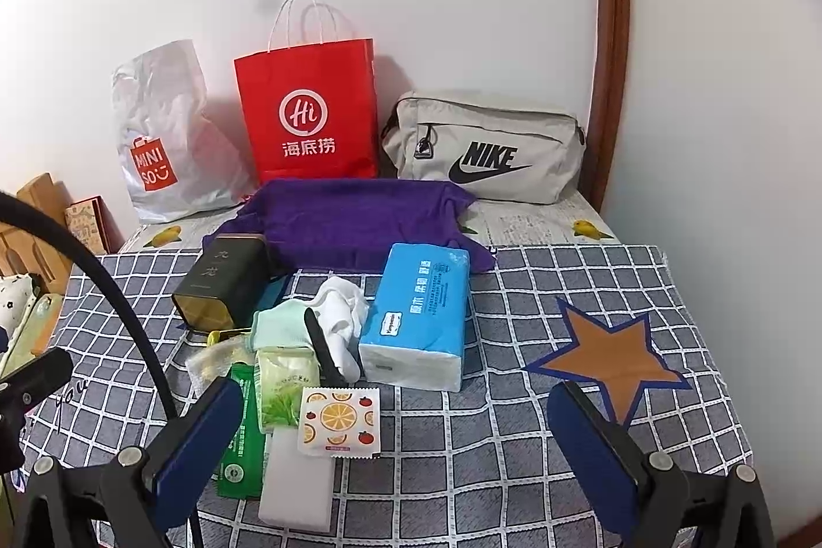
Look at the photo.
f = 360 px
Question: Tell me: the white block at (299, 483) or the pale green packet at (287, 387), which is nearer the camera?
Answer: white block

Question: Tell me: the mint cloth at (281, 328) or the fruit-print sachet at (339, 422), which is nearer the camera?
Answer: fruit-print sachet

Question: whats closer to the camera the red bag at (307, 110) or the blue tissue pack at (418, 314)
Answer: blue tissue pack

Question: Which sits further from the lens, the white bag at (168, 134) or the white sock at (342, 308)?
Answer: white bag

